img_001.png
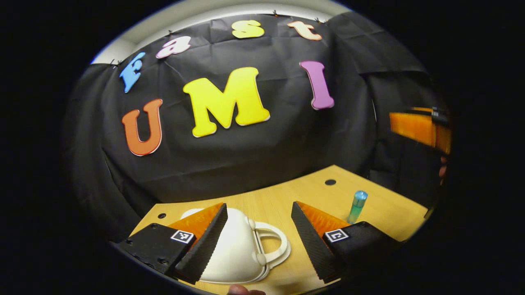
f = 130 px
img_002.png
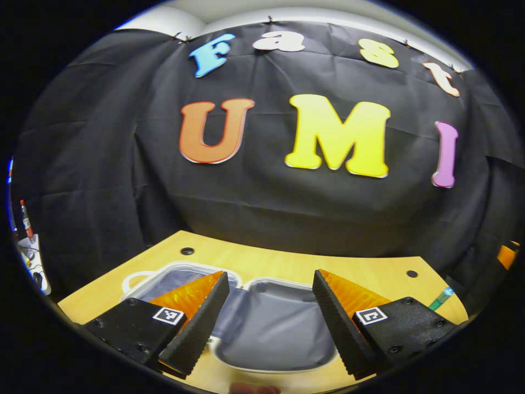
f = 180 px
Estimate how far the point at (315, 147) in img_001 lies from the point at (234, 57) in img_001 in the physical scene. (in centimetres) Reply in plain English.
The distance of the point at (234, 57) in img_001 from the point at (315, 147) in img_001 is about 65.1 centimetres.
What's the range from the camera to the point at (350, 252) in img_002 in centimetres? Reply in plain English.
The distance from the camera to the point at (350, 252) in img_002 is 54.8 centimetres.
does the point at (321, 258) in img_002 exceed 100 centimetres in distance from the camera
No.
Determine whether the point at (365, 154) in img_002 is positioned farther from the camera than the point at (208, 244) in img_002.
No.
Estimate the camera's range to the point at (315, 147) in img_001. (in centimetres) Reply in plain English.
The point at (315, 147) in img_001 has a depth from the camera of 62.9 centimetres.
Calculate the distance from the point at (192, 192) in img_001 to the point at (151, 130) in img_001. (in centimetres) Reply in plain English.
The distance from the point at (192, 192) in img_001 to the point at (151, 130) in img_001 is 41.4 centimetres.
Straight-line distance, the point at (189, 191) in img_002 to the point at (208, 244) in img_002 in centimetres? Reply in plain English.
The distance from the point at (189, 191) in img_002 to the point at (208, 244) in img_002 is 23.7 centimetres.
